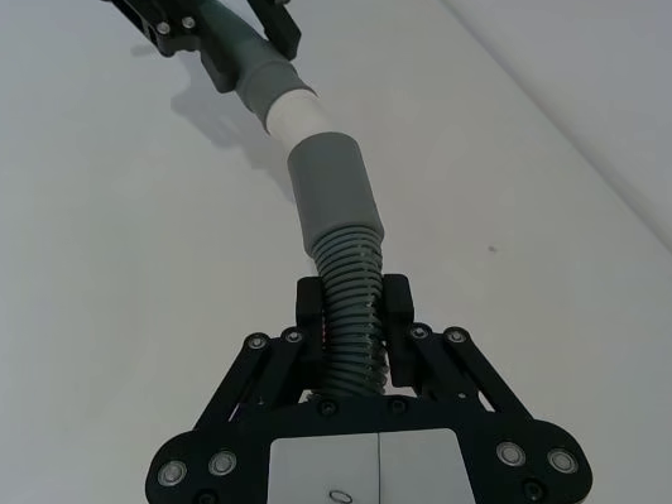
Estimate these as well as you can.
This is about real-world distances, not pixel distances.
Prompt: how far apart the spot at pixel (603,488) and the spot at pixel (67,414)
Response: Roughly 26.1 centimetres

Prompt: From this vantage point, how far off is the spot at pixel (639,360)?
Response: Roughly 29.2 centimetres

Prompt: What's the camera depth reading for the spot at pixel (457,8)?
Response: Roughly 48.9 centimetres

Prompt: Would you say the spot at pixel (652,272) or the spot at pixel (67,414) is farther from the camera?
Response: The spot at pixel (652,272)

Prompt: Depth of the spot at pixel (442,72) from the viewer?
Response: Roughly 42.2 centimetres

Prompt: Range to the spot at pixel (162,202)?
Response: Roughly 30.1 centimetres

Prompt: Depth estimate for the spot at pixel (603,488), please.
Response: Roughly 24.7 centimetres

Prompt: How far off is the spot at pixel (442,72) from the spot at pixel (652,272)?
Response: Roughly 22.6 centimetres

